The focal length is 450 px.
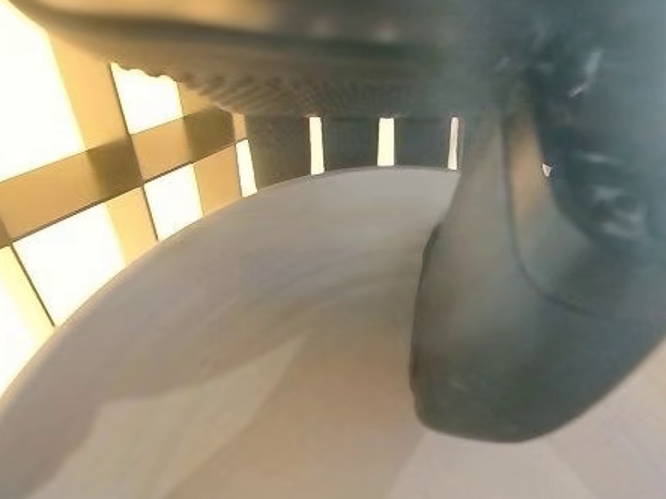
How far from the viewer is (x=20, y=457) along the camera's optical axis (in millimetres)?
63

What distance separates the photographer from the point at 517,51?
0.183 feet

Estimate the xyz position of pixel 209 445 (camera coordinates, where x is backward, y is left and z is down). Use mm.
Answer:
(-78, 19, 31)

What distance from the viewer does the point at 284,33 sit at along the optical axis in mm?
63

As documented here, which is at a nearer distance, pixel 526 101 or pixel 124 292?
pixel 526 101

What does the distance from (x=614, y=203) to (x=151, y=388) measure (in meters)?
0.067

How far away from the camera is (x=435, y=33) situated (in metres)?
0.059

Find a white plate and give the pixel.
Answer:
[209, 460]

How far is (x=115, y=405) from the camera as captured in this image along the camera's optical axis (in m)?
0.071

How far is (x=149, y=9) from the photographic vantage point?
6.5cm

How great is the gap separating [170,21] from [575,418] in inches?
2.99

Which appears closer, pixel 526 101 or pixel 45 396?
pixel 526 101

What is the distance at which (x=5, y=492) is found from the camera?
0.062 m

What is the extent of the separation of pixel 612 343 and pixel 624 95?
26 millimetres

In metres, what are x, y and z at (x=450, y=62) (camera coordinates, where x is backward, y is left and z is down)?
(-0.060, -0.016, -0.025)

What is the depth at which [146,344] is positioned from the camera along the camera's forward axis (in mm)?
73

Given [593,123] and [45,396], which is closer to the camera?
[593,123]
